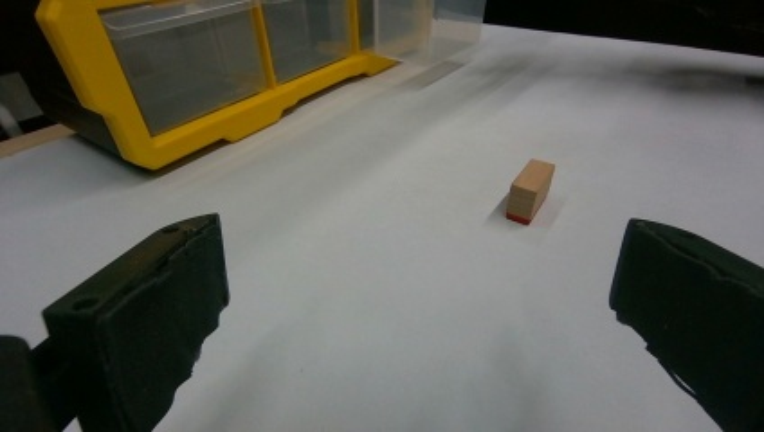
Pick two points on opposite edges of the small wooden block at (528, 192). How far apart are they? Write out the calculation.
Physical size ≈ 4.0 cm
Edge pixels: (518, 222), (539, 161)
Apparent size = √((539 - 518)² + (222 - 161)²) = 65 px
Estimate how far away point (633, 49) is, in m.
0.501
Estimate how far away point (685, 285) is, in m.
0.073
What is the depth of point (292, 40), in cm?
35.2
